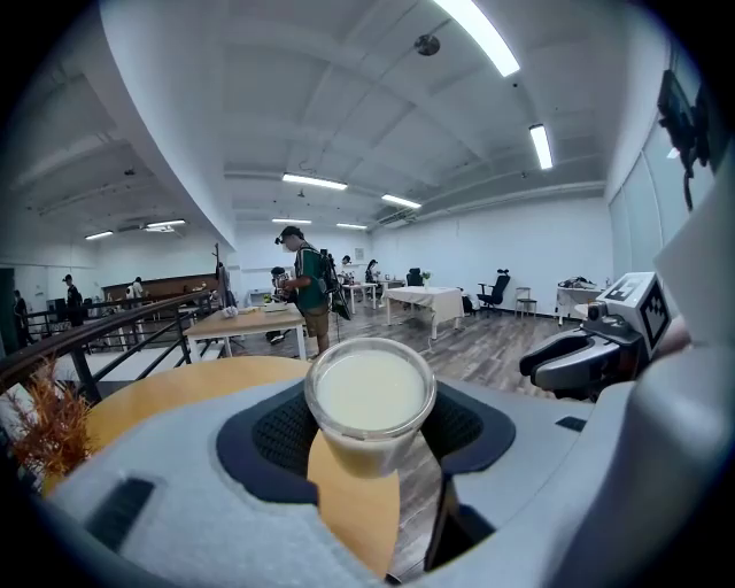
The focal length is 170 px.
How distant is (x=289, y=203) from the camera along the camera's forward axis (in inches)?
195.39

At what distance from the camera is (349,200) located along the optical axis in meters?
5.220

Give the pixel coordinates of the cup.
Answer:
(370,401)

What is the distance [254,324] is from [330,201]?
5.093m

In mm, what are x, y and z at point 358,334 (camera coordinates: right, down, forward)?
(-177, 806, 3169)

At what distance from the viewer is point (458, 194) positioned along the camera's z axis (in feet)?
13.627

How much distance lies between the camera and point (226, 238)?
353.2cm

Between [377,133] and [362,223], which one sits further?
[362,223]

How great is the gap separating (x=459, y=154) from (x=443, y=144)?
569 millimetres

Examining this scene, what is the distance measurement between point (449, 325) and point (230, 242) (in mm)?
5878

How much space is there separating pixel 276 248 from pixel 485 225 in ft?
22.420

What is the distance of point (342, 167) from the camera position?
3550 mm

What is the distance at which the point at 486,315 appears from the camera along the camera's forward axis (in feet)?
12.151

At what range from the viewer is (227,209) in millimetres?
3516

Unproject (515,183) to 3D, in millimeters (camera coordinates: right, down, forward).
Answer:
(3399, -2521, 2905)

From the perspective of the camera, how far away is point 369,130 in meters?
2.500

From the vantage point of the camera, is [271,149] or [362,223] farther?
[362,223]

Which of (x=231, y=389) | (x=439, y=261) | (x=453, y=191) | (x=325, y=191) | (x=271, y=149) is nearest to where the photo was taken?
(x=231, y=389)
